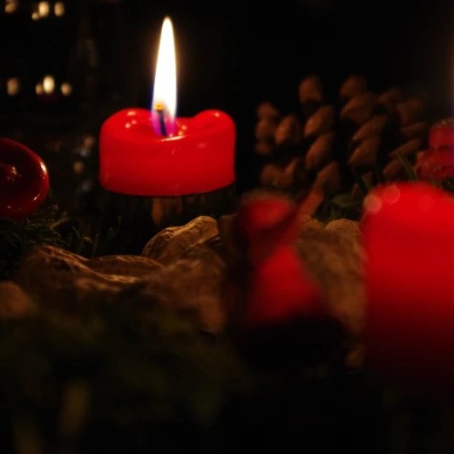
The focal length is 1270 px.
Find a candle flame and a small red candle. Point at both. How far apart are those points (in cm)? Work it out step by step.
Candle flame: pixel (165, 82), depth ≈ 49.3 cm
Small red candle: pixel (166, 143), depth ≈ 46.4 cm
Offset across the image ≈ 2.5 cm
Depth offset = 49.3 - 46.4 = 2.9 cm
Distance = √(offset across the image² + depth offset²) = √(2.5² + 2.9²) = 3.8 cm
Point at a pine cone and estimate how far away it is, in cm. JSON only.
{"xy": [338, 137], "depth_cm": 52.7}
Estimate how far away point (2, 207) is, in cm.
43.2
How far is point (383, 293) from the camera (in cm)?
31.9
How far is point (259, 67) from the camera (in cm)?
58.0
